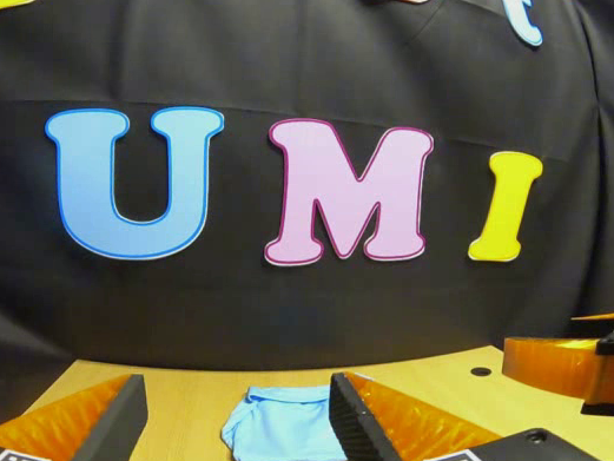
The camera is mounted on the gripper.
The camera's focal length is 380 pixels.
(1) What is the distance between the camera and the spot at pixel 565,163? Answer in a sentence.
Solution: Relative to the camera, the spot at pixel 565,163 sits at a depth of 86.9cm.
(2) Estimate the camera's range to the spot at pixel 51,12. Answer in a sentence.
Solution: The camera is separated from the spot at pixel 51,12 by 51.0cm.
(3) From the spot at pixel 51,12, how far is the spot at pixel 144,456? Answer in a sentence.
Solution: Taking depth into account, the spot at pixel 51,12 and the spot at pixel 144,456 are 94.3cm apart.
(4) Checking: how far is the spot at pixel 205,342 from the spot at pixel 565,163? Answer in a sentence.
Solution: Going straight from the spot at pixel 205,342 to the spot at pixel 565,163 covers 105.9cm.
